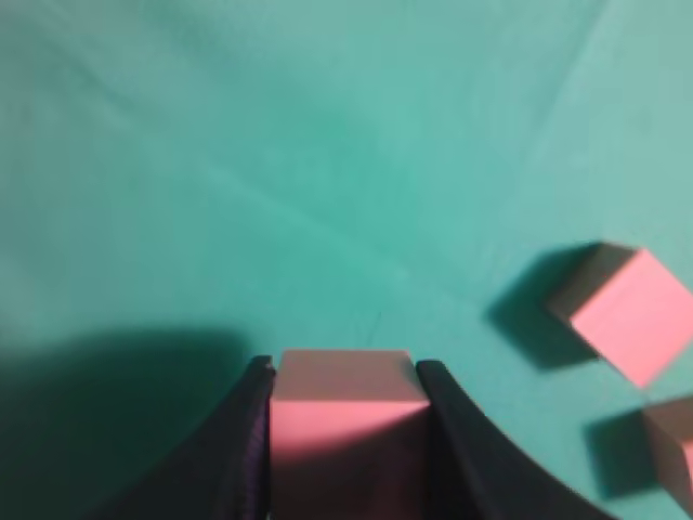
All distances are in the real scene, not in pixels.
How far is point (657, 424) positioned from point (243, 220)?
161 mm

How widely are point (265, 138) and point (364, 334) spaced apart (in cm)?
8.0

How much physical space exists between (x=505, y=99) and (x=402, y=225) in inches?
2.22

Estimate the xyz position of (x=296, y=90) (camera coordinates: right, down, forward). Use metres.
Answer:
(-0.019, -0.054, 0.192)

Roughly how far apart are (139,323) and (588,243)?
166 mm

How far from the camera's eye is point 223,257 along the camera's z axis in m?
0.197

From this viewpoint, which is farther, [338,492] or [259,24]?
[259,24]

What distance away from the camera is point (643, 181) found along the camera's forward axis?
183mm

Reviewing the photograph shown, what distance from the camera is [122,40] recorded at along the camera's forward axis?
19.7 centimetres

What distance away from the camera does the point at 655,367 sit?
16.4 cm

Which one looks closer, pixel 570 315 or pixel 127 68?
pixel 570 315

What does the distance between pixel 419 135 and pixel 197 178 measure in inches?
3.25

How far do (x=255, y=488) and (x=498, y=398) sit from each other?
12.2 centimetres

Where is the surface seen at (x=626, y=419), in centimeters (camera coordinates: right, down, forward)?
(9.9, 6.4, 19.1)

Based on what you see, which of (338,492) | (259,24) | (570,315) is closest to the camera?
(338,492)

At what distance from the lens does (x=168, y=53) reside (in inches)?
7.69

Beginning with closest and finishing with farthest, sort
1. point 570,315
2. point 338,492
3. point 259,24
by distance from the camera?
point 338,492
point 570,315
point 259,24

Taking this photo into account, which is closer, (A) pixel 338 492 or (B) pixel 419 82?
(A) pixel 338 492

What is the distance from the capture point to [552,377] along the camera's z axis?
19.2 centimetres

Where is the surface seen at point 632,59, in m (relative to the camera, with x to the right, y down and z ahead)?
(0.096, -0.061, 0.180)

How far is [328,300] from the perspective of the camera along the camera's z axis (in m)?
0.195

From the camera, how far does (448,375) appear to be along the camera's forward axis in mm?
108

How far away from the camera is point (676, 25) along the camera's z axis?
7.02 inches
